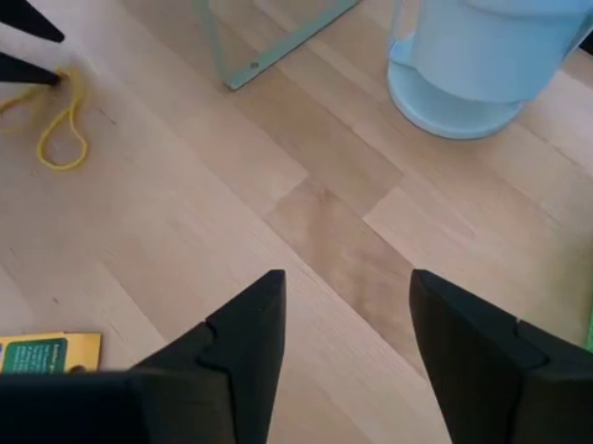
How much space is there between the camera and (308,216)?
270mm

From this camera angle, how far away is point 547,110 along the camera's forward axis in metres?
0.296

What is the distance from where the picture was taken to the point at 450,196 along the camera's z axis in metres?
0.272

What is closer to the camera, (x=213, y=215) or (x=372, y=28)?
(x=213, y=215)

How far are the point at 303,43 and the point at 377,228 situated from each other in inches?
6.65

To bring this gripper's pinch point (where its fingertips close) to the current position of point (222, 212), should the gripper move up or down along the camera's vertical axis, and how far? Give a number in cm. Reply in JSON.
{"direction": "up", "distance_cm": 2.4}

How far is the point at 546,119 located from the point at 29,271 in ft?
1.234

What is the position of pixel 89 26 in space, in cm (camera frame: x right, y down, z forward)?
(-17.2, -16.3, 34.0)

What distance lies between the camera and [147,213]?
10.81 inches

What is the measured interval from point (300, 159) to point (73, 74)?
0.638 ft

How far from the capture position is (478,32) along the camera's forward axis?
20.7 cm

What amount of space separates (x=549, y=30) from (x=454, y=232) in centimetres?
12.6

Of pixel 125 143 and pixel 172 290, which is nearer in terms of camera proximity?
pixel 172 290

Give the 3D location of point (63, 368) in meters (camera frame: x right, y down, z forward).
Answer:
(-0.130, 0.082, 0.230)

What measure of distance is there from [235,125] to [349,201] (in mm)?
102

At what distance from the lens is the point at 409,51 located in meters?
0.293

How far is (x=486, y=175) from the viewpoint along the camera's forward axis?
0.277m

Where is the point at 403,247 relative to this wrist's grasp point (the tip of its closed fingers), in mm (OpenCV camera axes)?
(54, -2, 151)

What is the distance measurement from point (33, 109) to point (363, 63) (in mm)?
254

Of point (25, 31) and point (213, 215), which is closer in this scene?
point (213, 215)

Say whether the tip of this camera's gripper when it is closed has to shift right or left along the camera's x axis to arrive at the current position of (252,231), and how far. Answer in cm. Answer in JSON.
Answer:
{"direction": "left", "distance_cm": 4.4}

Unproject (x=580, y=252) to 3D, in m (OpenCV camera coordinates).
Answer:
(0.186, 0.020, 0.254)

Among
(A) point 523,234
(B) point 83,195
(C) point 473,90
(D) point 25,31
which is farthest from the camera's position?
(D) point 25,31

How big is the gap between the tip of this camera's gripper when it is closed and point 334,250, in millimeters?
152

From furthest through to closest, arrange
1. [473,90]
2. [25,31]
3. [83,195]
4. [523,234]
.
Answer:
[25,31]
[83,195]
[523,234]
[473,90]

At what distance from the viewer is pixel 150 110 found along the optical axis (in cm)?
30.6

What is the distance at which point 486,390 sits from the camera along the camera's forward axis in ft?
0.226
